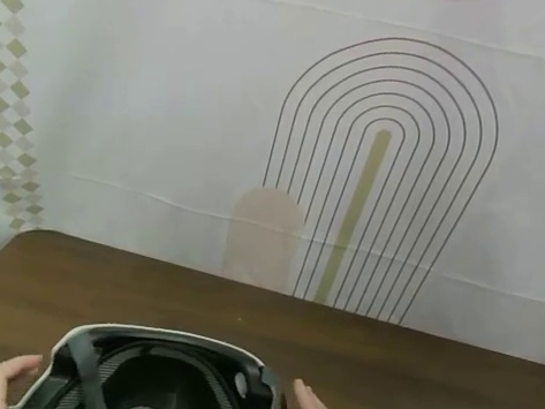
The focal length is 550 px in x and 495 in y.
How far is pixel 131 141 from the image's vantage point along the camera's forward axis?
0.698 m

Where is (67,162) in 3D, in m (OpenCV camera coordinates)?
(-0.271, -0.061, 0.734)

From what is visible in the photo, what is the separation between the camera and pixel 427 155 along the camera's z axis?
0.633 metres

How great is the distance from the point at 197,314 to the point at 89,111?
0.312 meters

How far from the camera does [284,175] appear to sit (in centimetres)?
68.1

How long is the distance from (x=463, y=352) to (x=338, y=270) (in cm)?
21.2

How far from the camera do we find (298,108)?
0.630 meters

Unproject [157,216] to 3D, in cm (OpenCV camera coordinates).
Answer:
(-15.7, 1.8, 75.5)

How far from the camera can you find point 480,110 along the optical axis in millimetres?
583

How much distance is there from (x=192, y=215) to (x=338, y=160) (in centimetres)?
21.5

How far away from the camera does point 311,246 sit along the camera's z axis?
734 millimetres

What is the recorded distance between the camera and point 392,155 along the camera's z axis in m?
0.646

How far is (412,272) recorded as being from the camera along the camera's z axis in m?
0.727

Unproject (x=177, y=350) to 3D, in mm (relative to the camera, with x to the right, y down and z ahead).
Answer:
(-89, 150, 504)

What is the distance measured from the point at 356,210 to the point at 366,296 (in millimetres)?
158

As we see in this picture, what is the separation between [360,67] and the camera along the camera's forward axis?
59.4 cm
